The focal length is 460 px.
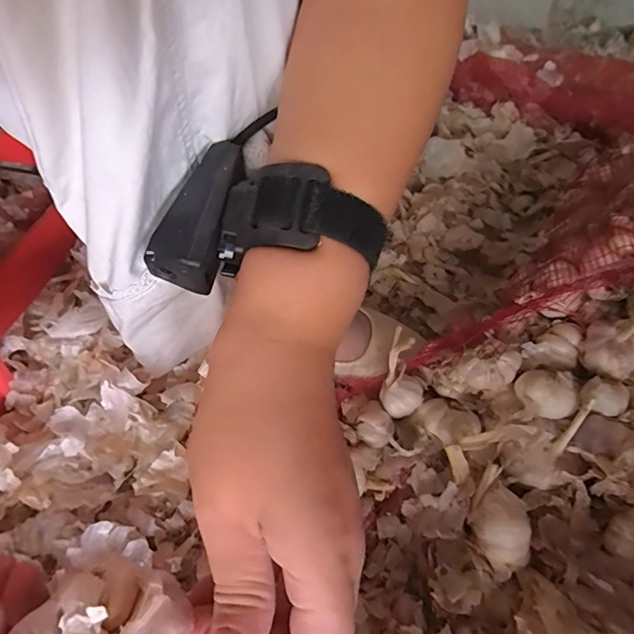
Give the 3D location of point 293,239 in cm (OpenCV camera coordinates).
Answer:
(-0.9, -3.1, 18.1)

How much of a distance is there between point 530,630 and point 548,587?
29 millimetres

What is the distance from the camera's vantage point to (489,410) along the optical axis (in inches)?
15.15

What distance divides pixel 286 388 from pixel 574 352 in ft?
0.988

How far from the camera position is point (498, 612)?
308 mm

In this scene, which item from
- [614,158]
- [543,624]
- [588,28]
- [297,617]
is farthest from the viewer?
[588,28]

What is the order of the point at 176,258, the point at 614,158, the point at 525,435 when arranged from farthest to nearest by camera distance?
the point at 614,158
the point at 525,435
the point at 176,258

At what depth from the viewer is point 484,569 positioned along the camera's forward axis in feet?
1.043

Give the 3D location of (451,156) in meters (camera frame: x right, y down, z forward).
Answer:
(0.189, -0.226, 0.648)

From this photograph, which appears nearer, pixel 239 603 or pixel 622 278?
pixel 239 603

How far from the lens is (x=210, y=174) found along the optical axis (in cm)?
21.9

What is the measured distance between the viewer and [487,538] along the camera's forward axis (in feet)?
1.033

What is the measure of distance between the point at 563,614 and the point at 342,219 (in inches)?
10.72

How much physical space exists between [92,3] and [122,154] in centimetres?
4.8

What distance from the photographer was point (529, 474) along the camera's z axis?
35.1 centimetres

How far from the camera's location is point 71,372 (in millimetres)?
430

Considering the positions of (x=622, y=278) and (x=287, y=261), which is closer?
(x=287, y=261)

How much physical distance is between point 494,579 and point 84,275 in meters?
0.425

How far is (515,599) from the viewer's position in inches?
12.16

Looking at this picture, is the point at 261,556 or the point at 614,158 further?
the point at 614,158

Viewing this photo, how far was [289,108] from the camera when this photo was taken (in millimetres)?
238

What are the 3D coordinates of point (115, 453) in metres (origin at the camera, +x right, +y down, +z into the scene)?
(-0.171, 0.116, 0.391)

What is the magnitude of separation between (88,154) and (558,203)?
46.1cm
